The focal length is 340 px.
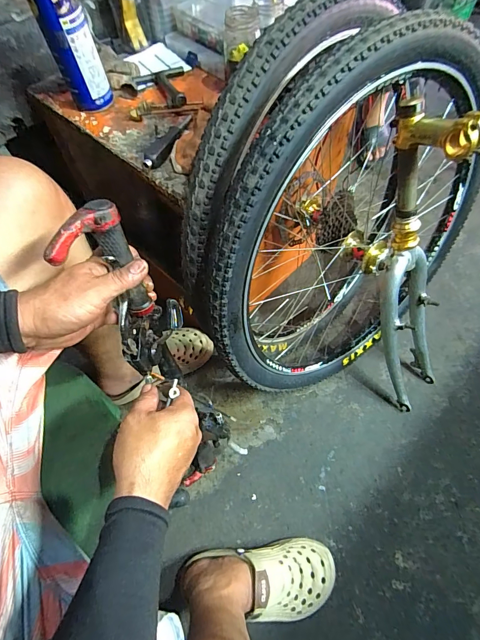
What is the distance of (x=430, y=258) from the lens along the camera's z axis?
802mm

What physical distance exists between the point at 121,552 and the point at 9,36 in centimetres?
81.4

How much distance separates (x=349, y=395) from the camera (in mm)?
837

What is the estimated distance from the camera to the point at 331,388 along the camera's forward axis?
0.845 m

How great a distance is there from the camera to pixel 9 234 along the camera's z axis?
40.8cm

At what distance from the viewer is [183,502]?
701mm

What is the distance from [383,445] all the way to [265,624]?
1.408ft

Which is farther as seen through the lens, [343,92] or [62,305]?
[343,92]

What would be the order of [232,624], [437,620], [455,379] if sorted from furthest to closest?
1. [455,379]
2. [437,620]
3. [232,624]

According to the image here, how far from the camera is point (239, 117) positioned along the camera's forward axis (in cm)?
43.2

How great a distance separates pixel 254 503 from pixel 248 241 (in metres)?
0.579

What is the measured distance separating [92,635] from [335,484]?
24.24 inches

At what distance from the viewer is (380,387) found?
848 millimetres

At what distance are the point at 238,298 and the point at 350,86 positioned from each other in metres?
0.282

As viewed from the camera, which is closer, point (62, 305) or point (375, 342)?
point (62, 305)

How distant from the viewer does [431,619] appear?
24.42 inches

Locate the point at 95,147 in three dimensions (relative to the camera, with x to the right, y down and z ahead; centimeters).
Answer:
(-31.1, -37.1, 76.8)

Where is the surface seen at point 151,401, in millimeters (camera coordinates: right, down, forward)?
(-99, 93, 383)

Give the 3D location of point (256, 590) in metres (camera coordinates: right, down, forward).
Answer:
(0.029, 0.460, 0.558)

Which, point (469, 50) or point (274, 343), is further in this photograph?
point (274, 343)

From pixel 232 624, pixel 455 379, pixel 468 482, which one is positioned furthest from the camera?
pixel 455 379

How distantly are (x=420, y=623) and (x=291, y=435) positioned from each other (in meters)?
0.417

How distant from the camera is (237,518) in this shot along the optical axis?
715 millimetres
